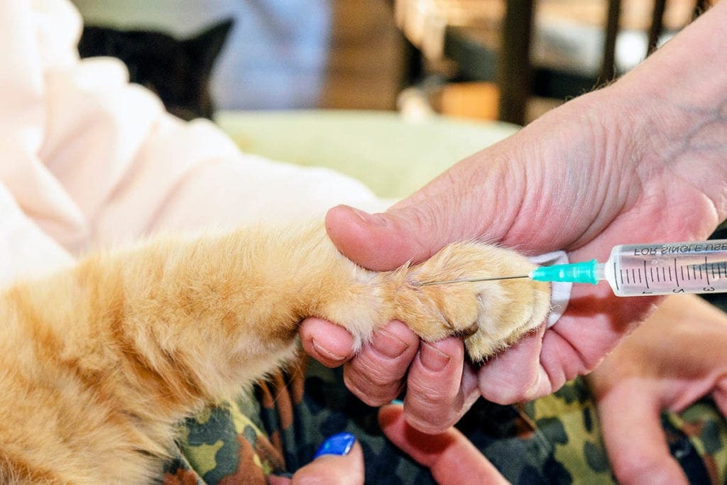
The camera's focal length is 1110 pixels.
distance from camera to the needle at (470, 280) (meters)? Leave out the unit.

0.318

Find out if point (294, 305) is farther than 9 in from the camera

Yes

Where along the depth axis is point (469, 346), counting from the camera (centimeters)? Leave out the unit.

33.3

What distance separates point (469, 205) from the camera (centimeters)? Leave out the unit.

35.7

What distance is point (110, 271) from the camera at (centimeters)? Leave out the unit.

33.2

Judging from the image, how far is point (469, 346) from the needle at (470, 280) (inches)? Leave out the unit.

1.0

